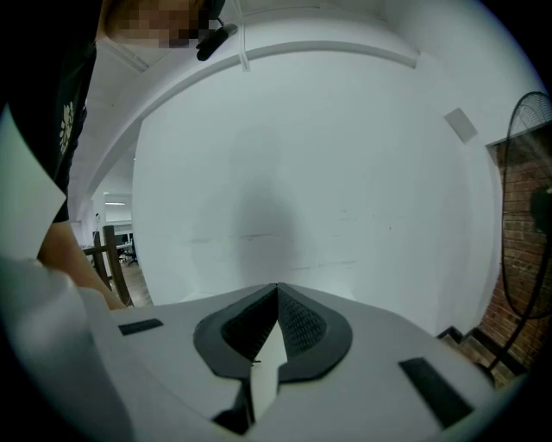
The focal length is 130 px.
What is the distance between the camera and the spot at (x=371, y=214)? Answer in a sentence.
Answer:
That's 0.464 m.
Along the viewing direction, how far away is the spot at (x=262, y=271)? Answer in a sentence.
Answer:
That's 0.541 m.
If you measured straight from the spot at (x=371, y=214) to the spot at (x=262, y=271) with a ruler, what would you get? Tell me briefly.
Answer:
Roughly 0.514 m.
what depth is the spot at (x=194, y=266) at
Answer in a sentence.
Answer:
The depth is 0.605 m.
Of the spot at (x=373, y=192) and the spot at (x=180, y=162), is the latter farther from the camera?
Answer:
Yes
